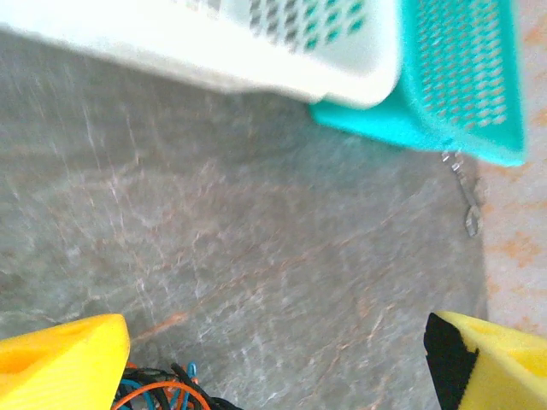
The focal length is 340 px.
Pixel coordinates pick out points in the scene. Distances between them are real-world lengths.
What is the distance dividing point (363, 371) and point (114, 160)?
0.912 feet

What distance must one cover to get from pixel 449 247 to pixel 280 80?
1.388 ft

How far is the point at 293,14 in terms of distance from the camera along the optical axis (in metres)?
0.21

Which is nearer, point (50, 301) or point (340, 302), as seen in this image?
point (50, 301)

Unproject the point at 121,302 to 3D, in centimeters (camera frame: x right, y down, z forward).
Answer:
(-7.9, 5.2, 17.8)

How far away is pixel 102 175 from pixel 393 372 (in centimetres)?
33.0

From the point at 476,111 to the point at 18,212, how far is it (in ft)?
1.38

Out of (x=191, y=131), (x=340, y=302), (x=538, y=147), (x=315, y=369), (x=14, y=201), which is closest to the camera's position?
(x=14, y=201)

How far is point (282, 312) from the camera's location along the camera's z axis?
0.824 feet

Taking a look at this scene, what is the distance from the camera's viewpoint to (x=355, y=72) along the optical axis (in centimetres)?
17.1

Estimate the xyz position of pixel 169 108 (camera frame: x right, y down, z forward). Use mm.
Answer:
(-61, -60, 204)

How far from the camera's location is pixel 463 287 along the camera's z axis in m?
0.48

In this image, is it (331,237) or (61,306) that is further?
(331,237)

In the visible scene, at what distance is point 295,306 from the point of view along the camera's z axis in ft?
0.85

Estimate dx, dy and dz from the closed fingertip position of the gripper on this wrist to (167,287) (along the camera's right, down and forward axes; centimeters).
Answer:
(-6.0, 1.3, 10.2)

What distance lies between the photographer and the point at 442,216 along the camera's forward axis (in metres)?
0.45

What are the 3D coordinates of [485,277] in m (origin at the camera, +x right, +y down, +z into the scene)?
(0.349, 0.115, 0.538)

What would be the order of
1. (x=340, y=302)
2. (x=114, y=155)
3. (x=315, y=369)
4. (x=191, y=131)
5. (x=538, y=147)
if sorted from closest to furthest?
(x=114, y=155) → (x=191, y=131) → (x=315, y=369) → (x=340, y=302) → (x=538, y=147)

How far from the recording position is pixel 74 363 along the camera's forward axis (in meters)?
0.07

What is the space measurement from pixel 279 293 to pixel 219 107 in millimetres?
141

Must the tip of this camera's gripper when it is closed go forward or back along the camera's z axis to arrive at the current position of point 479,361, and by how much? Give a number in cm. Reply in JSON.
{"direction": "back", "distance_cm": 2.5}

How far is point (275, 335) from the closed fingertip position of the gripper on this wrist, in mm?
163

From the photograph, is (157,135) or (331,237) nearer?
(157,135)

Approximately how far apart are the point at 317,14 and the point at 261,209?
130mm

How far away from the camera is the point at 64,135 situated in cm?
16.6

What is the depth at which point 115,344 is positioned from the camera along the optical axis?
89 millimetres

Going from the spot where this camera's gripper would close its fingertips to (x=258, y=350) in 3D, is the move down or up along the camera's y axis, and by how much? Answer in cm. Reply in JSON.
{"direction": "down", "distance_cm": 6.6}
